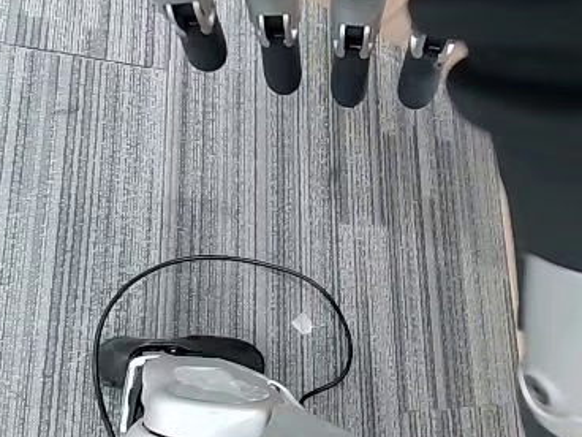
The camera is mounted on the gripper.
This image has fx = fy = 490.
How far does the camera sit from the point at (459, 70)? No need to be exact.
3in
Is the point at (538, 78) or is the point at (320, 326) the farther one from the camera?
The point at (320, 326)
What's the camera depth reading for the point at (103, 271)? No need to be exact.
22in
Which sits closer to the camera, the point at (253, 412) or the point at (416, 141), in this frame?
The point at (253, 412)
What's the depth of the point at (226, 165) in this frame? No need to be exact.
25in
